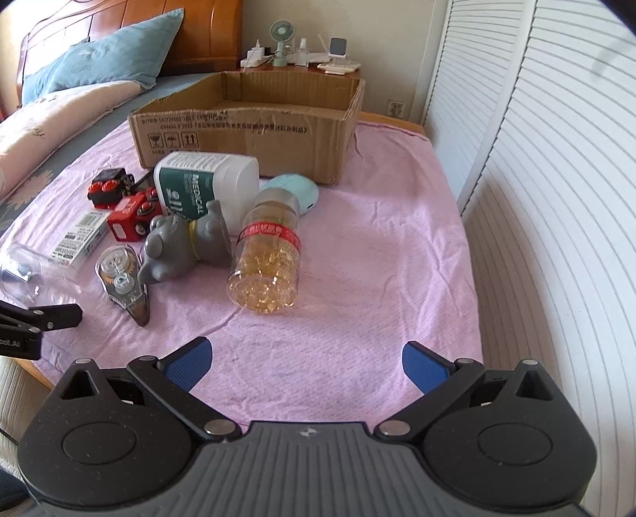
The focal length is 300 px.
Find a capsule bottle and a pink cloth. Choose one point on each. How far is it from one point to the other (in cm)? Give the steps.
Capsule bottle: at (266, 263), depth ≈ 18.0 cm
Pink cloth: at (378, 255), depth ≈ 24.4 cm
Difference in the image plane ≈ 8.4 cm
Depth difference = 24.4 − 18.0 = 6.4 cm
Distance = √(difference in the image plane² + depth difference²) = √(8.4² + 6.4²) = 10.6 cm
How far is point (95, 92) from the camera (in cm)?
62.3
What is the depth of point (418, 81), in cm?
108.0
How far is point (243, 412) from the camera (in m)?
0.155
